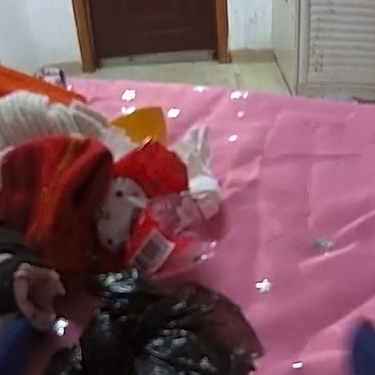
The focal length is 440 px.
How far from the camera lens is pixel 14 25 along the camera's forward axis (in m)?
2.22

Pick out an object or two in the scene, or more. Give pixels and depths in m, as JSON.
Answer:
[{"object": "crumpled black plastic bag", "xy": [152, 361], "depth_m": 0.119}]

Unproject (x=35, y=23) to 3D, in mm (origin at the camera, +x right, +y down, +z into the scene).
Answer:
(-916, -1003, 2428)

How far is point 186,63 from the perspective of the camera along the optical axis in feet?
8.35

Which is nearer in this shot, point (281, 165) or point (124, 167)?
point (124, 167)

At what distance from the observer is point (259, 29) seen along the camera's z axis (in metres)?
2.45

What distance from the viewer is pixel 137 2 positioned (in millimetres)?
2409

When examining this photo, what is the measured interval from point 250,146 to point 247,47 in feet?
7.92

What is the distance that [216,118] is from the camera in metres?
0.32

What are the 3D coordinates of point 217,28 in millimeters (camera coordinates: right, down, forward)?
(174, -930, 2451)

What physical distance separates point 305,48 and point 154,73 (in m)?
0.93

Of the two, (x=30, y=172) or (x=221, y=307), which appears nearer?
(x=221, y=307)

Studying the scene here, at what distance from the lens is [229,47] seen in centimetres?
253.5

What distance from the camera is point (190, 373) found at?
0.375 ft

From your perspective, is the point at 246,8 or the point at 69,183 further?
the point at 246,8

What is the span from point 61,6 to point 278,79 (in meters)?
1.33

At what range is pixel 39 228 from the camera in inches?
7.10

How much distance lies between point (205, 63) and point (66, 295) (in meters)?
2.49
